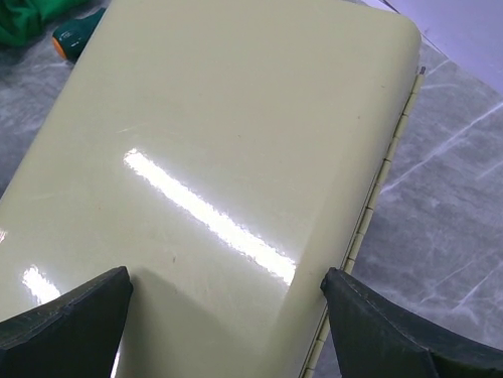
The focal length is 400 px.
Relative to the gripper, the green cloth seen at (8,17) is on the left.
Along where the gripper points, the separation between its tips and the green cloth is 30.1 cm.
